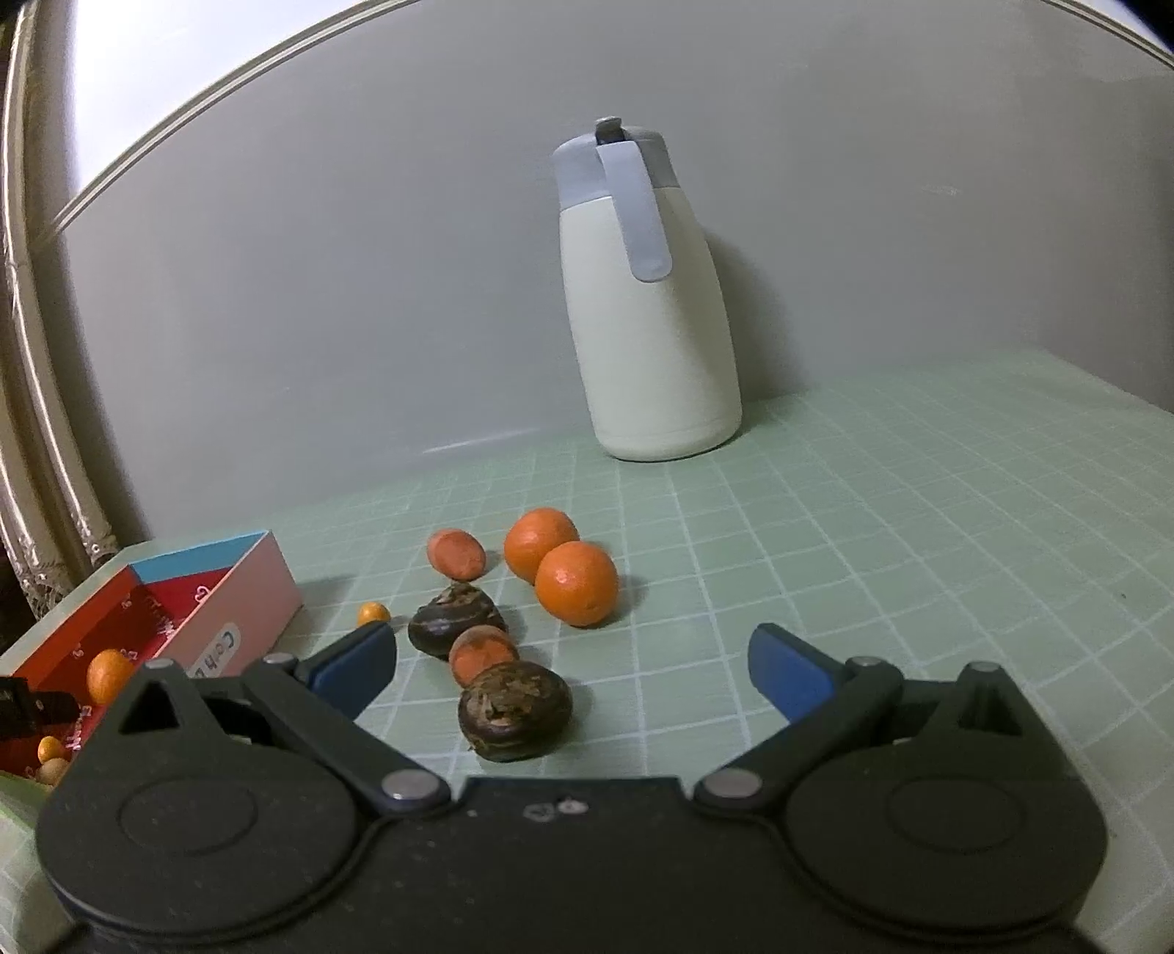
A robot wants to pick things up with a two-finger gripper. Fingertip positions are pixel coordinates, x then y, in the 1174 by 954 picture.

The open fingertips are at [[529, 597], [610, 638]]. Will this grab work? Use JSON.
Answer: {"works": true}

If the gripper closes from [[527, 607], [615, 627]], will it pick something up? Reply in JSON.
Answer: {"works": true}

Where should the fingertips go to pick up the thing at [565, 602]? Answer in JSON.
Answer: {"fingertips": [[512, 645], [652, 570]]}

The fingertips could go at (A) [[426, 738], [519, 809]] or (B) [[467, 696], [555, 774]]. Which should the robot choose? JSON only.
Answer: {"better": "B", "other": "slips"}

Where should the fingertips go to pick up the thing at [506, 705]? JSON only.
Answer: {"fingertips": [[475, 786], [591, 681]]}

